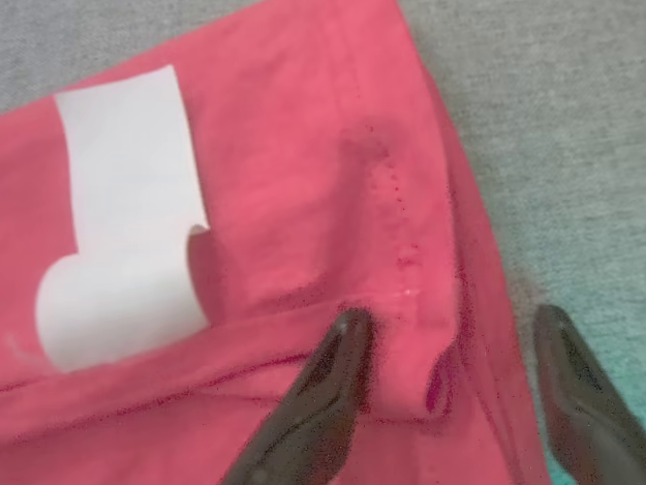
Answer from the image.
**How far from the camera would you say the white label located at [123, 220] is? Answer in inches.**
It's roughly 4.4 in from the lens.

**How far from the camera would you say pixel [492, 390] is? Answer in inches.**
It's roughly 3.4 in from the lens.

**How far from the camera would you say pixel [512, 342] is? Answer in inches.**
It's roughly 3.5 in from the lens.

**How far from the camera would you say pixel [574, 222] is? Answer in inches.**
It's roughly 3.8 in from the lens.

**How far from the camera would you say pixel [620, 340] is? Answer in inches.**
It's roughly 3.4 in from the lens.

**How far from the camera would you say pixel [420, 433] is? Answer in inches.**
It's roughly 3.4 in from the lens.

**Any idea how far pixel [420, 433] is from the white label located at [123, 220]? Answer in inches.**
I get 2.8 in.

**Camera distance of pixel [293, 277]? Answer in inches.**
Its depth is about 4.0 in.

